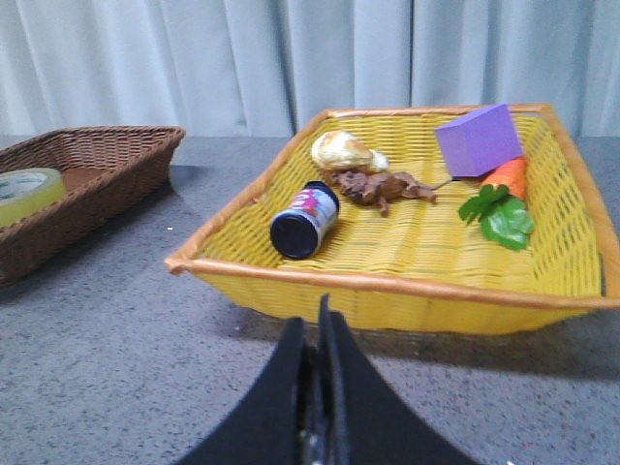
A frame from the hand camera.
[INFO] distance the yellow basket at (407, 290) to the small dark jar at (304, 221) (centimeters): 15
[INFO] distant one of the yellow basket at (407, 290), the purple cube at (479, 139): purple cube
[INFO] line length the purple cube at (479, 139) to the toy carrot at (504, 189) (centimeters): 9
[INFO] dist the point at (376, 162) to the point at (211, 294) (centimeters): 26
[INFO] the point at (177, 287) camera depth (centimeters): 43
[INFO] the point at (387, 237) depth value (centimeters): 46
[INFO] the small dark jar at (304, 221) depth value (centimeters): 42
[INFO] dist the point at (177, 287) to the point at (387, 237) (centimeters): 20
